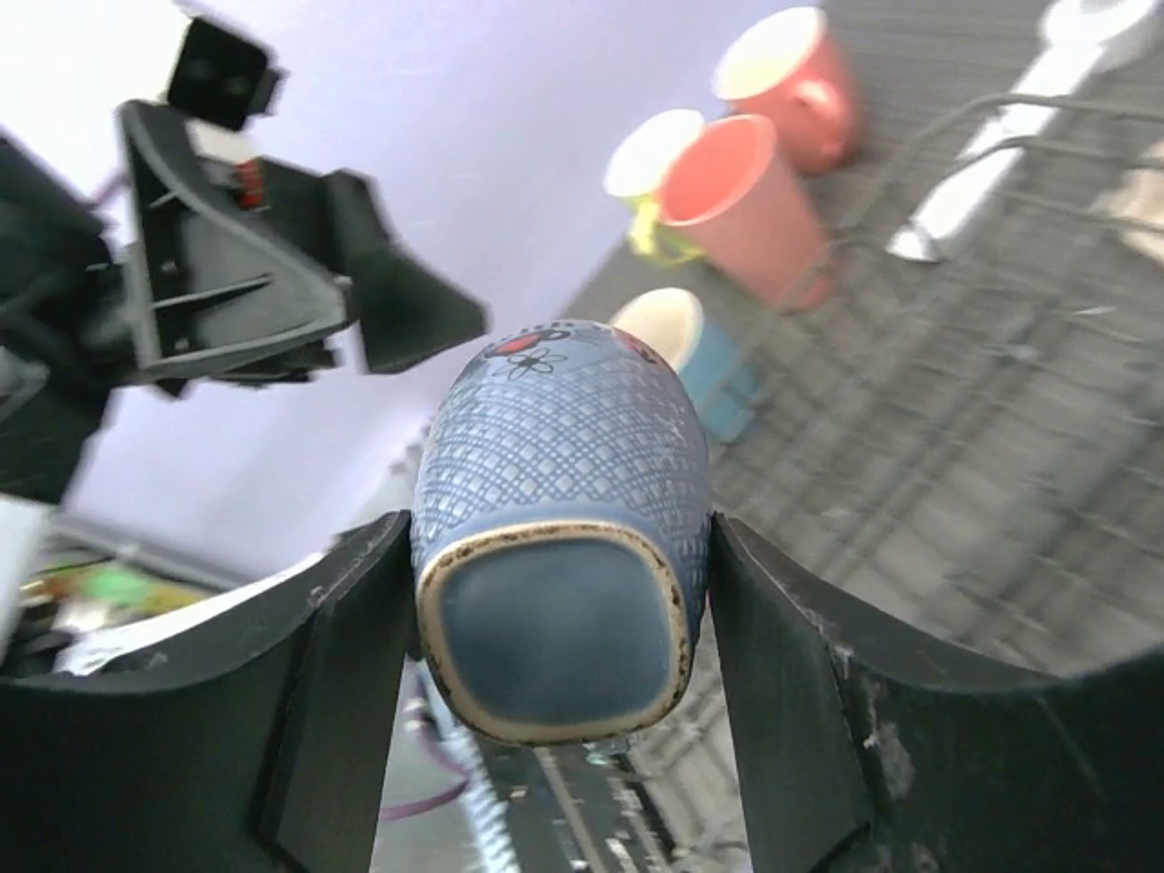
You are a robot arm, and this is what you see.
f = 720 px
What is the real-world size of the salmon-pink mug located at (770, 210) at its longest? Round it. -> 12 centimetres
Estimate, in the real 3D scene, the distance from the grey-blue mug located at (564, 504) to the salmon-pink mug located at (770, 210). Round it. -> 40 centimetres
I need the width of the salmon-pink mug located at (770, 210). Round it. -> 7 centimetres
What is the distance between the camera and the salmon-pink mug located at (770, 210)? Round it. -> 45 centimetres
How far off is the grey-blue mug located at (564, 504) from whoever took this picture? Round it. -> 11 centimetres
